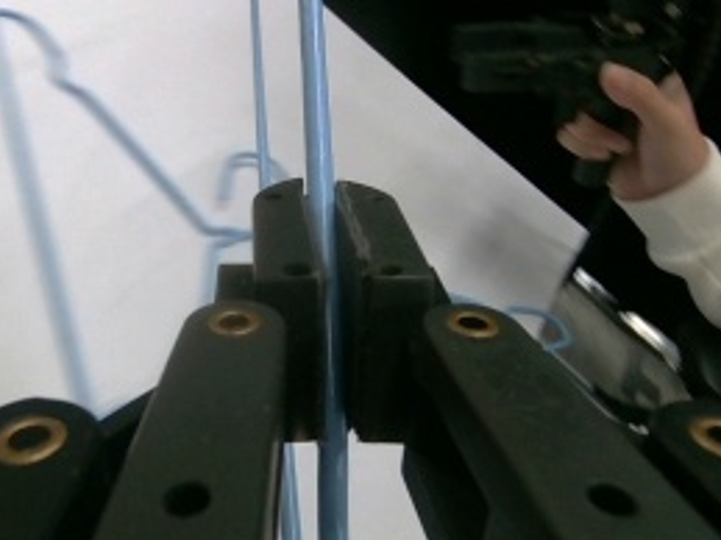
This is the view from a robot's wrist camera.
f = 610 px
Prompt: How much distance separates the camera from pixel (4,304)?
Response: 28.1 centimetres.

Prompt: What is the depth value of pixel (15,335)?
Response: 27.5 centimetres.

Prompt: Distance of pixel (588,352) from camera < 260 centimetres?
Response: Yes.

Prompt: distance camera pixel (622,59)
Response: 39.9 centimetres.

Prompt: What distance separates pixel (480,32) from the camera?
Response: 43.9 centimetres.

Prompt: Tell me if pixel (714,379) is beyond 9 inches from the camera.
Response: Yes.

